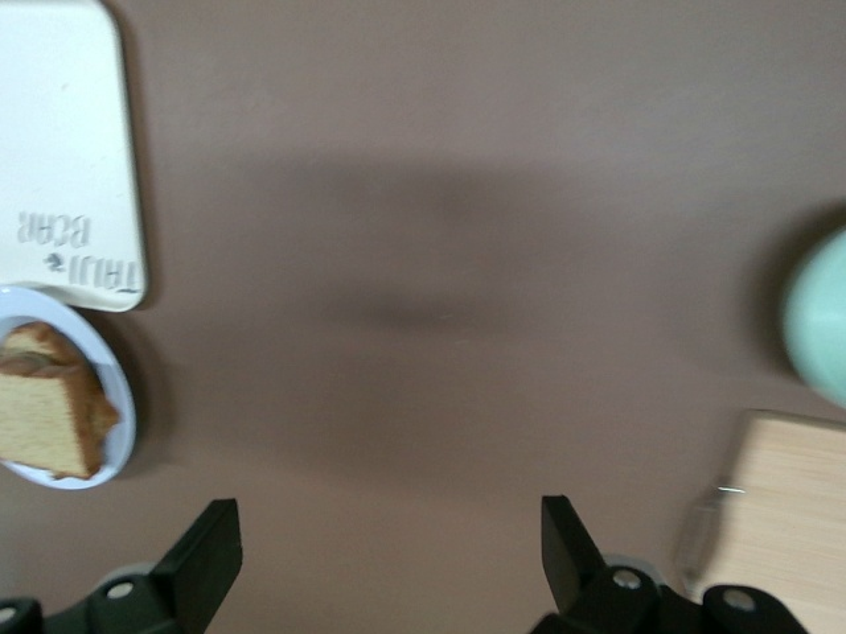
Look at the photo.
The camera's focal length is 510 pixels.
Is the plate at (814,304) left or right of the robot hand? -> Right.
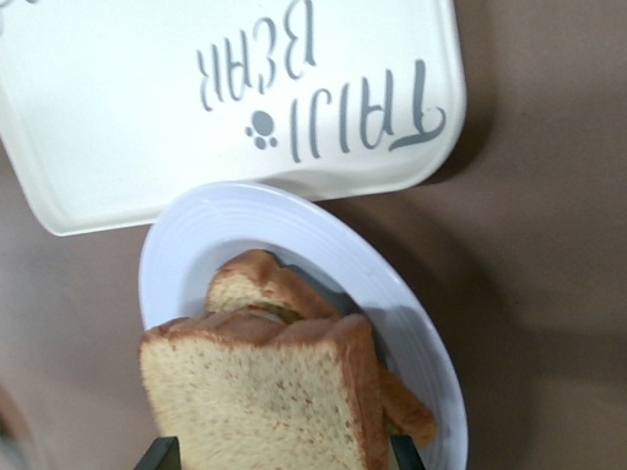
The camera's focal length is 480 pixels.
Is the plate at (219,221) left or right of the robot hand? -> Left.
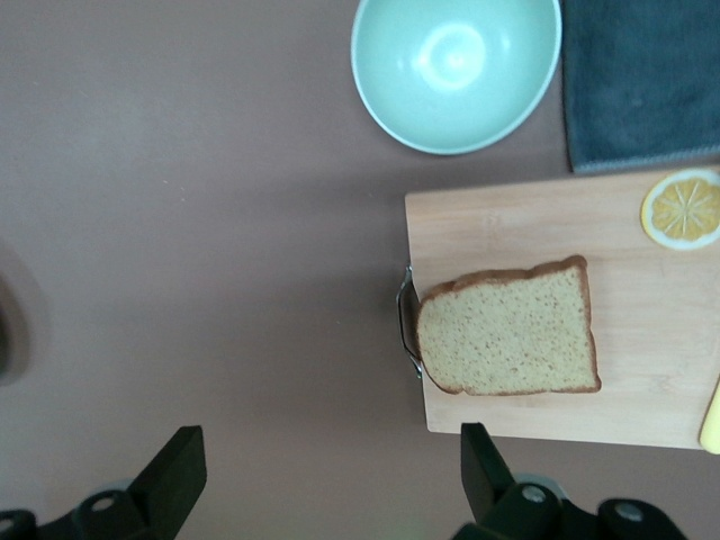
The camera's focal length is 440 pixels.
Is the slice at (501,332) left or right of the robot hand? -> Right.
